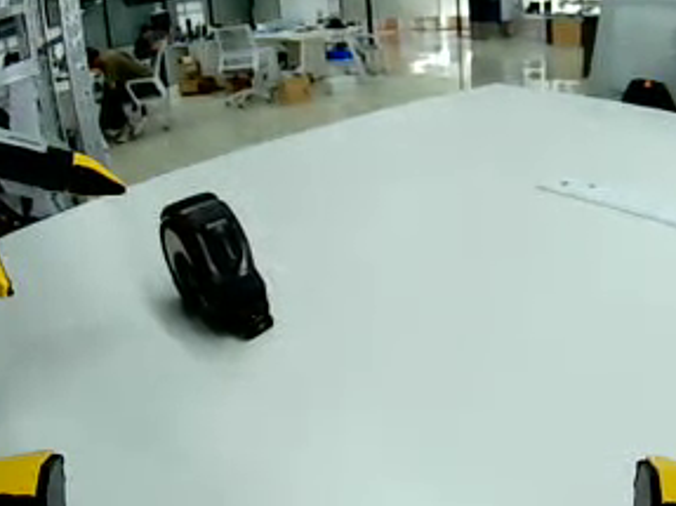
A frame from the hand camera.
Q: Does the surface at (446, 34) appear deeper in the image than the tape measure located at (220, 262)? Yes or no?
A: yes
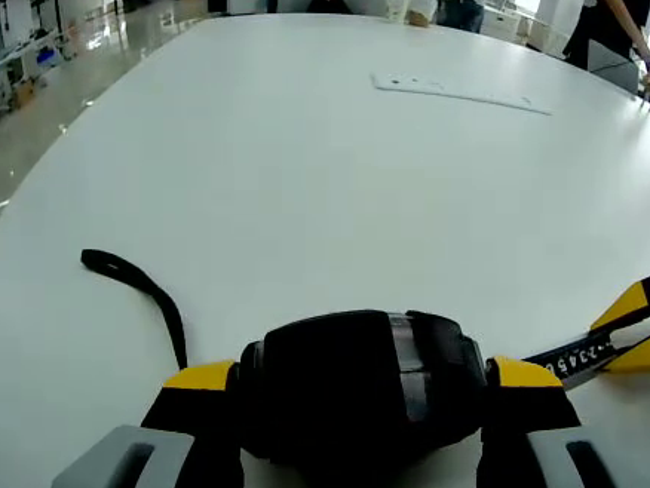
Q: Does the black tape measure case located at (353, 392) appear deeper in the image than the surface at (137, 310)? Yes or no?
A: no
